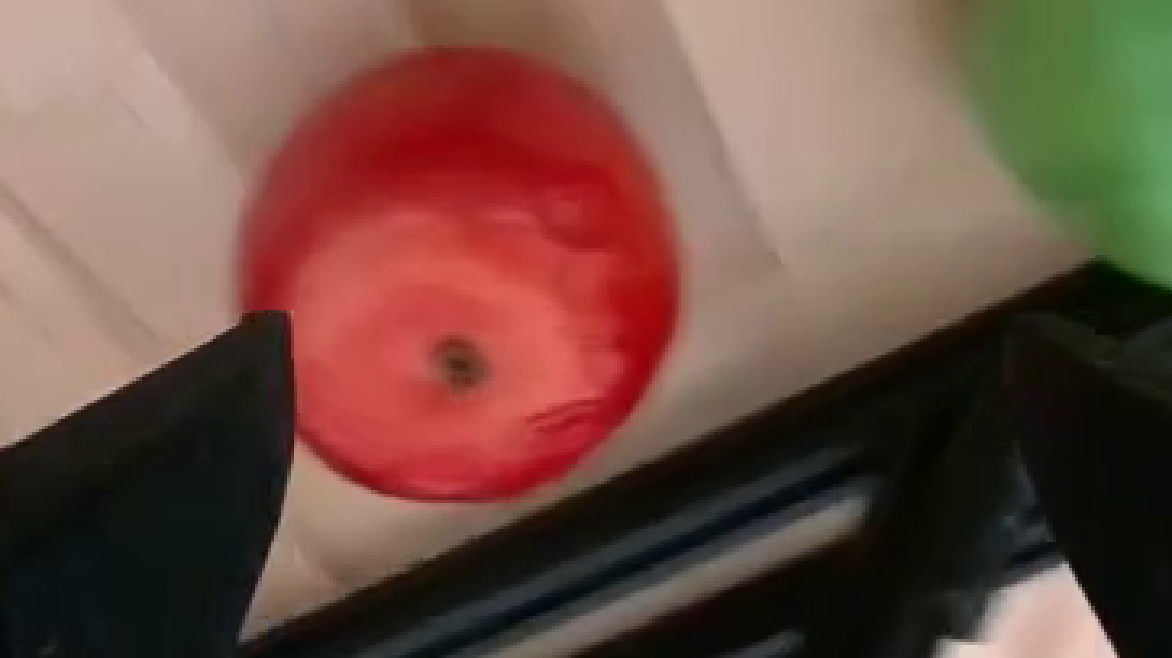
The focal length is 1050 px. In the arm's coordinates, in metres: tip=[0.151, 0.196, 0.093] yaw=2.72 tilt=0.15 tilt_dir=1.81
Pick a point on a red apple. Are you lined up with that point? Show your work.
Red apple: pixel (460, 269)
Going straight down, the gripper lands at: (581, 22)
Gap right in the picture ≈ -0.025 m
Gap up in the picture ≈ -0.023 m
Picture right, in the arm's axes = (cos(yaw), sin(yaw)) = (cos(2.72), sin(2.72)) = (-0.912, 0.409)
Picture up, in the arm's axes = (-sin(yaw), cos(yaw)) = (-0.409, -0.912)
Move = gap right * picture right + gap up * picture up = -0.025 * (-0.912, 0.409) + (-0.023) * (-0.409, -0.912) = (0.032, 0.011) m
New position = tip + move = (0.151, 0.196) + (0.032, 0.011) = (0.183, 0.207) m
Distance to move = sqrt(0.032^2 + 0.011^2) = 0.034 m
Lined up (within 0.02 m)? 0.034 >= 0.02, so no
